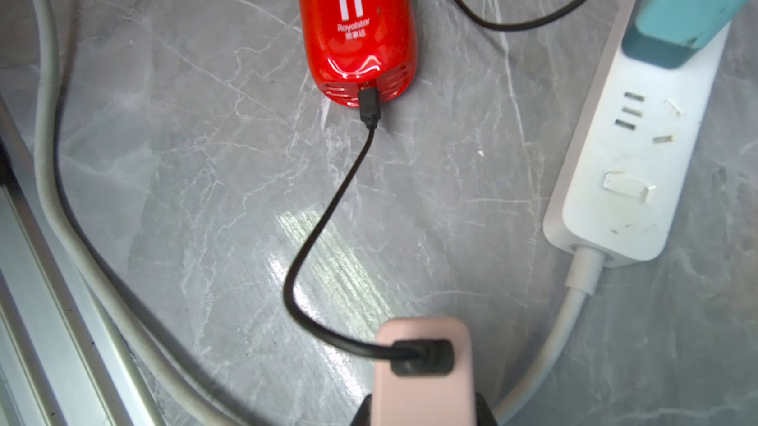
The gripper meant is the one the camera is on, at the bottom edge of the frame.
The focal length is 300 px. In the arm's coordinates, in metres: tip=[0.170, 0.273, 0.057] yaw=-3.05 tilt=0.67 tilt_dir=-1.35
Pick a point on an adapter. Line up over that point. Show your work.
Adapter: at (411, 395)
Going straight down, the gripper lands at: (425, 410)
Gap right in the image ≈ -0.001 m
Gap up in the image ≈ 0.009 m
Image right, in the arm's axes = (cos(yaw), sin(yaw)) = (cos(-3.05), sin(-3.05)) = (-0.996, -0.091)
Image up, in the arm's axes = (-sin(yaw), cos(yaw)) = (0.091, -0.996)
Move = gap right × image right + gap up × image up = -0.001 × (-0.996, -0.091) + 0.009 × (0.091, -0.996) = (0.002, -0.009) m
Target = tip + move = (0.170, 0.273) + (0.002, -0.009) = (0.172, 0.264) m
Length of the move = √(0.002² + (-0.009)²) = 0.009 m
Lined up to begin with (within 0.02 m)? 0.009 < 0.02, so yes
